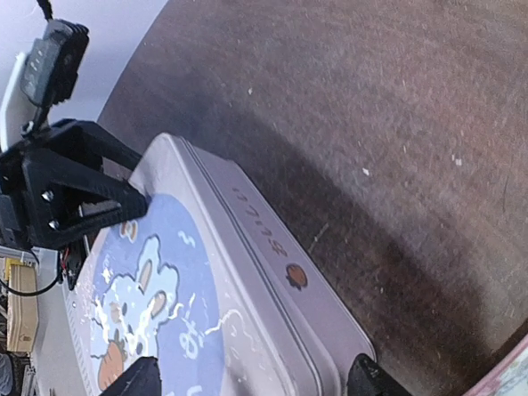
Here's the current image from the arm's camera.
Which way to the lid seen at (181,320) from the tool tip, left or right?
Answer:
left
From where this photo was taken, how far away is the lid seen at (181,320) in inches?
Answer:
~5.0 inches
